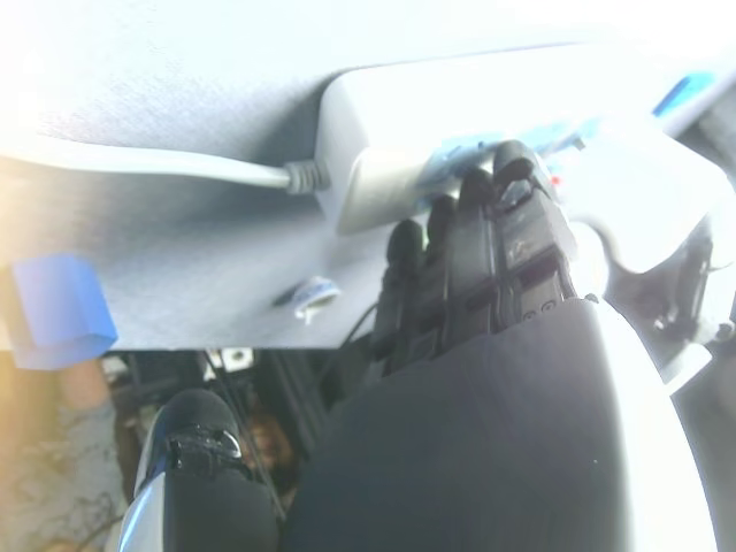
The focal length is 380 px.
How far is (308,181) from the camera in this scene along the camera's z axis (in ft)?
0.485

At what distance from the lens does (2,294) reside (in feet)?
0.453

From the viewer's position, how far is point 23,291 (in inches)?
5.43

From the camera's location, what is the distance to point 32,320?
0.450 feet

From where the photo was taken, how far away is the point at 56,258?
5.75 inches

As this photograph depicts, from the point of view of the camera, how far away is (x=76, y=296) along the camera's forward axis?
148 mm
